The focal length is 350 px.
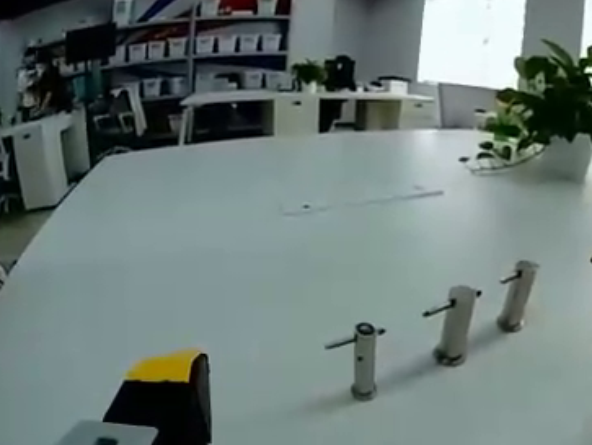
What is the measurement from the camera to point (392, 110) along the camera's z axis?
3.394 meters

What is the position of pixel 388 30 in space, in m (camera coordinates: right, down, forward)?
(1.275, -2.989, 4.615)

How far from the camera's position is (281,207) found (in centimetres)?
54.4

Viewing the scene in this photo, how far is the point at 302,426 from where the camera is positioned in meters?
0.201

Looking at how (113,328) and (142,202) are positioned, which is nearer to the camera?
(113,328)

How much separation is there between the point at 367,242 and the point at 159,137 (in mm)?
5033

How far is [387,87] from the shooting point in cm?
376.8

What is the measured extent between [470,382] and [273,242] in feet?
0.947

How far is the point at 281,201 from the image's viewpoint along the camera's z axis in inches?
22.27

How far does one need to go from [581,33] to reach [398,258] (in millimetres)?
2751

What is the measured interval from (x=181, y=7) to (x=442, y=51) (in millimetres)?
4085

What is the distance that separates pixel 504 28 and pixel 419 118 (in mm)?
1324

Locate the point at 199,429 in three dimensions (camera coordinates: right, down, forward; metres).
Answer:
(-0.031, 0.057, 0.083)

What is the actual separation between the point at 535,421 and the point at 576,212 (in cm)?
49.4

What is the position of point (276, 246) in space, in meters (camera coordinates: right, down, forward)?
(-0.025, 0.030, 0.429)

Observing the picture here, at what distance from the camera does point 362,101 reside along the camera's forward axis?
12.597 ft

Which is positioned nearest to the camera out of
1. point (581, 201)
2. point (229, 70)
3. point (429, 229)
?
point (429, 229)

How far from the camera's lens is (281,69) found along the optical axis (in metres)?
5.112

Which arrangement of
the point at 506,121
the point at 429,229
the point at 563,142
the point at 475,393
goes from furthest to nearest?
the point at 506,121, the point at 563,142, the point at 429,229, the point at 475,393

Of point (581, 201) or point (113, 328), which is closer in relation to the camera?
point (113, 328)

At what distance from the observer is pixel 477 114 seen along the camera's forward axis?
1.562 meters

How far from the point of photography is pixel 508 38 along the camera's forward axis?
250.7 cm

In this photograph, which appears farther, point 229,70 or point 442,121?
point 229,70
